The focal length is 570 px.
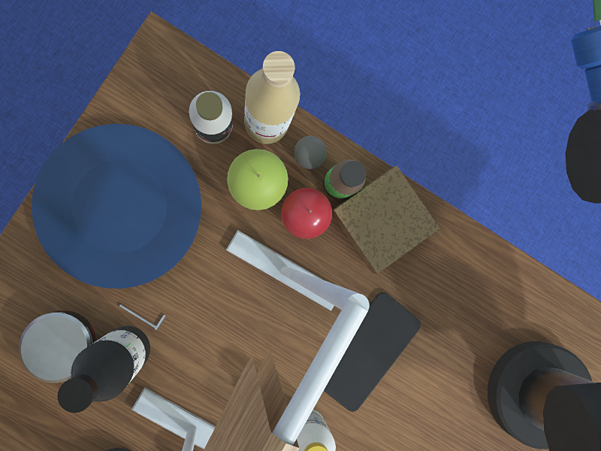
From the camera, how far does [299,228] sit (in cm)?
70.7

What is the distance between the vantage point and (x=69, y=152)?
0.718 meters

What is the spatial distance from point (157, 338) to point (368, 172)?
1.165 ft

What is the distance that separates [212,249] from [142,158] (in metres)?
0.149

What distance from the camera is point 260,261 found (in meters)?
0.740

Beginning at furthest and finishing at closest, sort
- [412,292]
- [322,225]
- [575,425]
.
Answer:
1. [412,292]
2. [322,225]
3. [575,425]

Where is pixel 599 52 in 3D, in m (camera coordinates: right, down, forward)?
(0.316, -0.183, 0.600)

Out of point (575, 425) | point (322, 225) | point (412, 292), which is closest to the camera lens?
point (575, 425)

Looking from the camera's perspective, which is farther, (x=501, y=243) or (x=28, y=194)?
(x=501, y=243)

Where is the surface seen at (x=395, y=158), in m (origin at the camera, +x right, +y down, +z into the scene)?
(0.243, -0.172, 1.450)

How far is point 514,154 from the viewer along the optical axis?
1486 millimetres

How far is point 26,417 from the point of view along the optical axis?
28.03 inches

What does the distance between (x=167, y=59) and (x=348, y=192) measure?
0.300 meters

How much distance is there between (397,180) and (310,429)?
329mm

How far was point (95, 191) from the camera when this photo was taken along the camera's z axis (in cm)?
72.8

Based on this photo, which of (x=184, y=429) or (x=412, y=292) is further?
(x=412, y=292)

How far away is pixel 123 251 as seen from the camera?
729 millimetres

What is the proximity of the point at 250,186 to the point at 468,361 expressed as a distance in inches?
15.11

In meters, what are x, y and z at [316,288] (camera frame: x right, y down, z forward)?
(0.011, 0.044, 0.399)

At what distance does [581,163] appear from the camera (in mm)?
659

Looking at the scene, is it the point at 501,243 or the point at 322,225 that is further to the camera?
the point at 501,243

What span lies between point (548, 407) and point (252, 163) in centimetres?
44.2

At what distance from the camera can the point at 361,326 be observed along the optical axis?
2.476 ft
